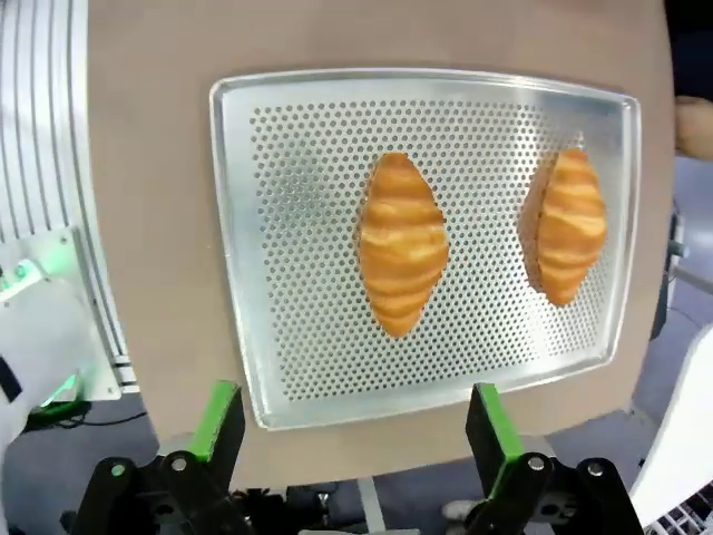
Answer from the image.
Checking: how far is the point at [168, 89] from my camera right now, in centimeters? Approx. 26.5 cm.
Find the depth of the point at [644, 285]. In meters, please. Approx. 0.400 m.
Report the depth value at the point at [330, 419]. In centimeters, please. Approx. 36.6 cm.
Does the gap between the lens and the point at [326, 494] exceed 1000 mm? Yes.
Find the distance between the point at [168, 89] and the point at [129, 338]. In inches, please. Approx. 8.5 in.
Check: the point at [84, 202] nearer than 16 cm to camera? No.
